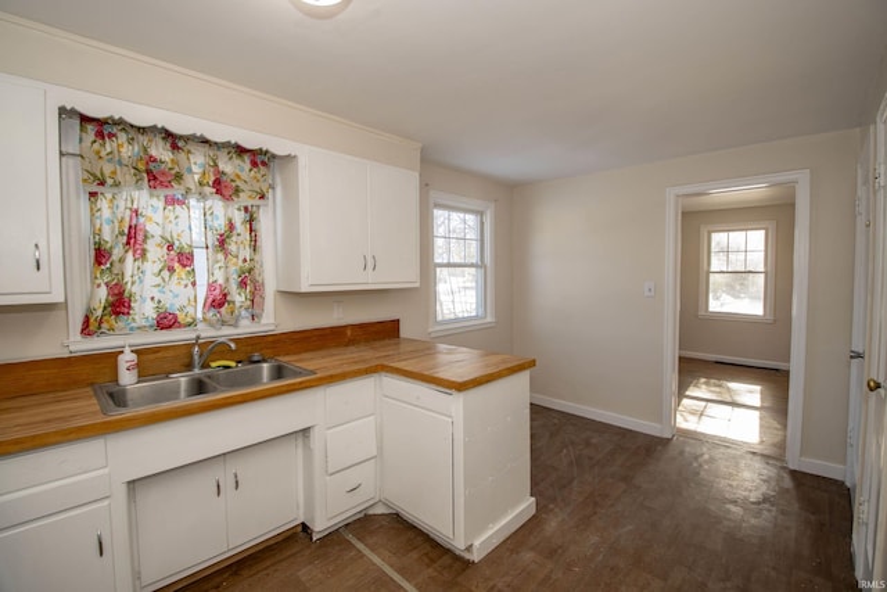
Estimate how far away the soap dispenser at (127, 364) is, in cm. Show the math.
Edge pixels: (126, 343), (127, 385)
Real span ≈ 19.3 cm
Span in pixels = √((127 − 126)² + (385 − 343)²) = 42 px
Focal length ≈ 400 px
Distance = focal length × real span / span in pixels = 400 × 19.3 / 42 = 183.8 cm
